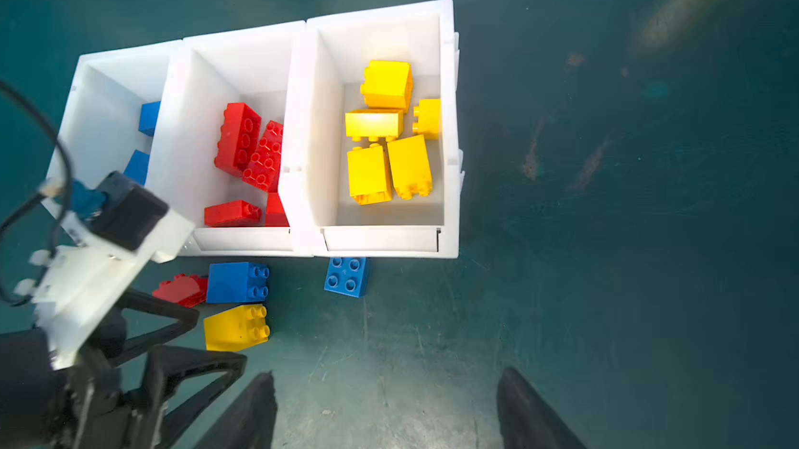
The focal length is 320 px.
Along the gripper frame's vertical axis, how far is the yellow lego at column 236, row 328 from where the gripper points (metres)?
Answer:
0.122 m down
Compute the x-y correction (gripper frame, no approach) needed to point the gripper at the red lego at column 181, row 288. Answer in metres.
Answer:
0.174 m left, 0.105 m down
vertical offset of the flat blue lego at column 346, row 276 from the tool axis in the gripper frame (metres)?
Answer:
0.086 m down
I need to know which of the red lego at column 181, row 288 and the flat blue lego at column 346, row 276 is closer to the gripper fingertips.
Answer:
The flat blue lego
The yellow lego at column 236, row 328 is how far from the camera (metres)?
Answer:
Approximately 0.272 m
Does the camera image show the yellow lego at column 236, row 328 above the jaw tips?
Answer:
Yes
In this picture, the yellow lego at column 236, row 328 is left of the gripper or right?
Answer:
Left
